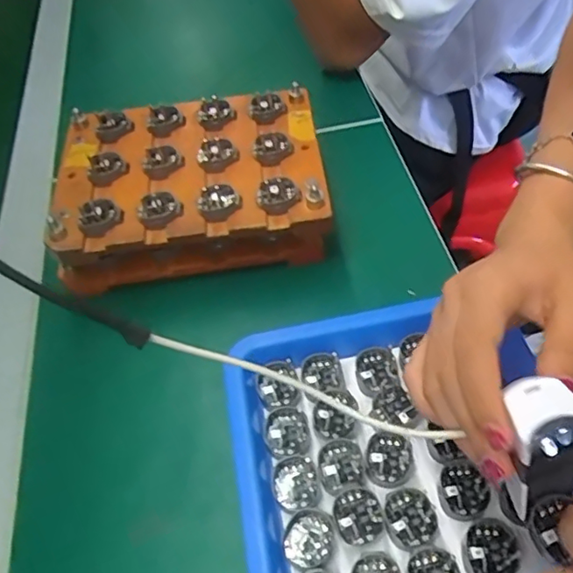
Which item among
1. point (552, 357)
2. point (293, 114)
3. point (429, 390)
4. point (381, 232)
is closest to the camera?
point (552, 357)

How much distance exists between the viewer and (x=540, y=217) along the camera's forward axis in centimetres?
29.9

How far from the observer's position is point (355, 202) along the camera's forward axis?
53.3 centimetres

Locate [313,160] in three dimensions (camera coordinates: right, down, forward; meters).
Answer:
(0.019, -0.090, 0.406)

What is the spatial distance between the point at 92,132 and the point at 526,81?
0.548m

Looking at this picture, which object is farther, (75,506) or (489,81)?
(489,81)

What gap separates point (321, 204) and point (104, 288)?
0.539 feet

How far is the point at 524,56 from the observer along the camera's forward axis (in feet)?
2.091

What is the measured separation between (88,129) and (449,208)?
1.589ft

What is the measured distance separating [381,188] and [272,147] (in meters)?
0.160

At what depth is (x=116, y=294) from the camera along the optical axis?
408 millimetres

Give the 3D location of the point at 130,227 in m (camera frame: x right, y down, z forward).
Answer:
(-0.102, -0.039, 0.377)

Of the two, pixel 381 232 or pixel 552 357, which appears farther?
pixel 381 232

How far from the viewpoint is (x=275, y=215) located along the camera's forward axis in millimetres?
379

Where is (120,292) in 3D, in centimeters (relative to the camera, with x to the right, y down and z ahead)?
(-11.8, 0.4, 40.8)

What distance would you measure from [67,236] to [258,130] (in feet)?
0.532

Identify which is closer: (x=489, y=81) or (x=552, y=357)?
(x=552, y=357)

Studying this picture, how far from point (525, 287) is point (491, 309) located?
0.072 feet

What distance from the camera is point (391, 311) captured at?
34.8 cm

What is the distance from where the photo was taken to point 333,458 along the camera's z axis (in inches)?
12.24

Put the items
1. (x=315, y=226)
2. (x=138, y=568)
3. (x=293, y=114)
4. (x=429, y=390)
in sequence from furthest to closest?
(x=293, y=114)
(x=315, y=226)
(x=138, y=568)
(x=429, y=390)

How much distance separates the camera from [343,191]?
52.6 cm

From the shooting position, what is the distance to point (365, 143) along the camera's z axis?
1.698 ft
